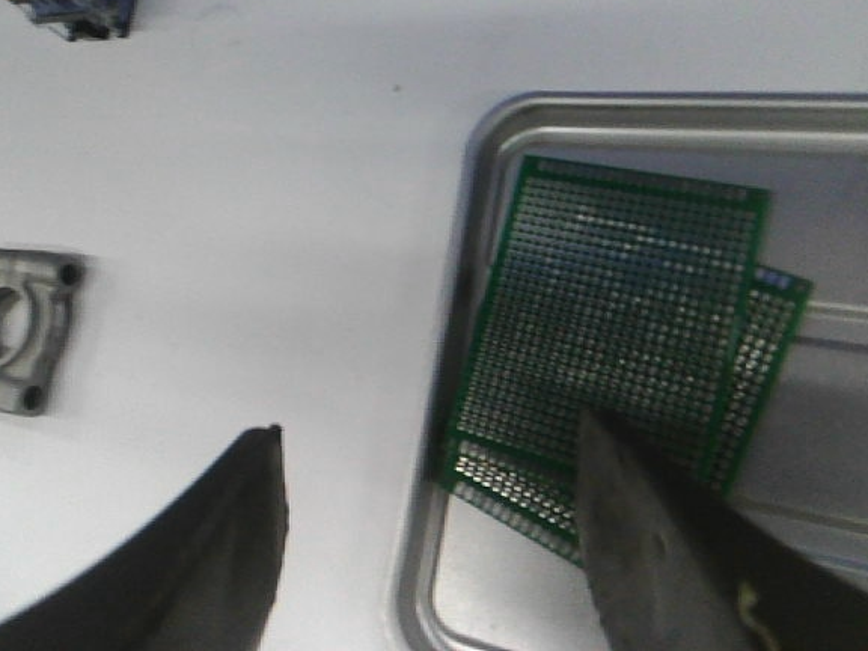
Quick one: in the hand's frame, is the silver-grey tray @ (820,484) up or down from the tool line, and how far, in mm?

26 down

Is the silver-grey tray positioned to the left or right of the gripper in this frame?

right

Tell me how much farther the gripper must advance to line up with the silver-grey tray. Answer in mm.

35

